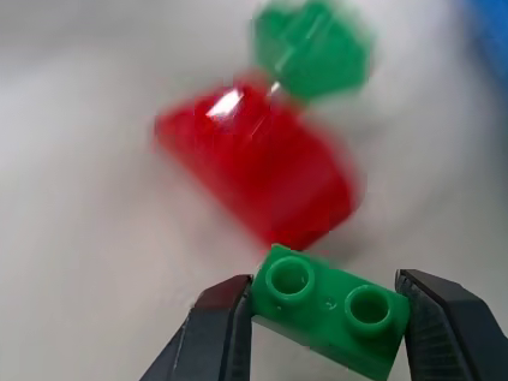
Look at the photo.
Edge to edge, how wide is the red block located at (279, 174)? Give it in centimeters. 3.0 cm.
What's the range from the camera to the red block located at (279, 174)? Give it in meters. 0.122 m.
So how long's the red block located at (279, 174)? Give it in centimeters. 5.4 cm.
